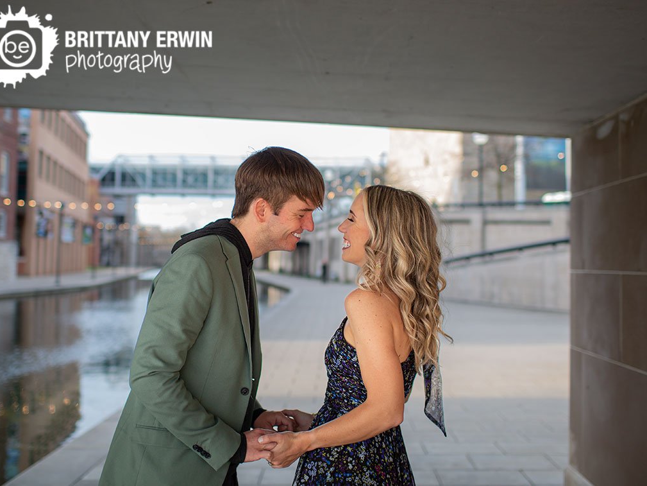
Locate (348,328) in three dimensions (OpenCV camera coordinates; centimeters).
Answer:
(10, 33, 245)

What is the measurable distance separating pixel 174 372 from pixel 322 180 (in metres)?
0.95

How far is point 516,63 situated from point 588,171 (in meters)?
1.61

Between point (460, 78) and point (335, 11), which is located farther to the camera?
point (460, 78)

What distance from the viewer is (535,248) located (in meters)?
22.7

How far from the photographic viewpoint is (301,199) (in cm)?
249

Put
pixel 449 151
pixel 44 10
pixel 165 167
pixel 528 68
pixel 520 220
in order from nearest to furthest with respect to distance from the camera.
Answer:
pixel 44 10, pixel 528 68, pixel 520 220, pixel 449 151, pixel 165 167

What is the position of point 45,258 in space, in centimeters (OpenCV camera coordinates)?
(-1971, 109, 4458)

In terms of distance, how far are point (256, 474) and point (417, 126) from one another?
3054mm

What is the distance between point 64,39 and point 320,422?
89.8 inches

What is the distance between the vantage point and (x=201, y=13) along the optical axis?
9.09 ft

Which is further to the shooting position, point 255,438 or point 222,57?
point 222,57

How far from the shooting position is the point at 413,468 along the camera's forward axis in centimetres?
518

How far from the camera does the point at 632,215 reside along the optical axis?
12.8ft

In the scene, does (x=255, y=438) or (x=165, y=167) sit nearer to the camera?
(x=255, y=438)

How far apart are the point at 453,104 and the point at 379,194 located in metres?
1.95

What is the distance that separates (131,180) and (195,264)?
74.4m

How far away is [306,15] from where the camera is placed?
2.75 meters

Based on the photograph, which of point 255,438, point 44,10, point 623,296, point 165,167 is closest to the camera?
point 255,438

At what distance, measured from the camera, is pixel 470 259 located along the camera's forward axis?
27.1m

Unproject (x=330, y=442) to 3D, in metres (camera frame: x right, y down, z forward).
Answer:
(0.03, 0.75, 2.38)

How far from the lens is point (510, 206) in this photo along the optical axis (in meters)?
30.3

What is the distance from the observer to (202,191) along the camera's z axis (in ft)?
230
